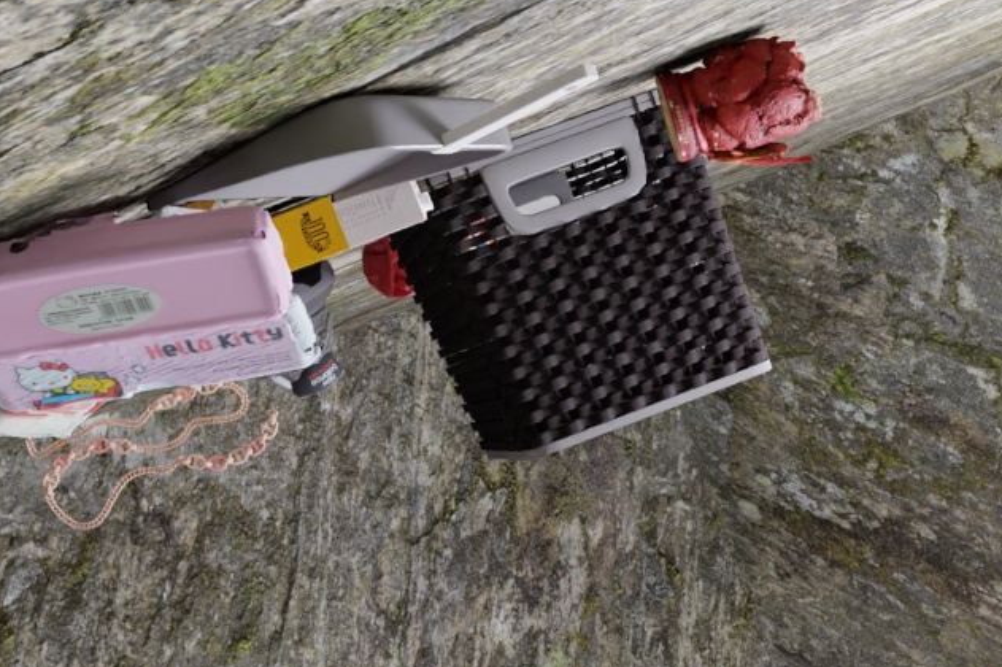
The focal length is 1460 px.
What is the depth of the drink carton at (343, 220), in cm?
105.4
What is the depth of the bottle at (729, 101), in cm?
108.5
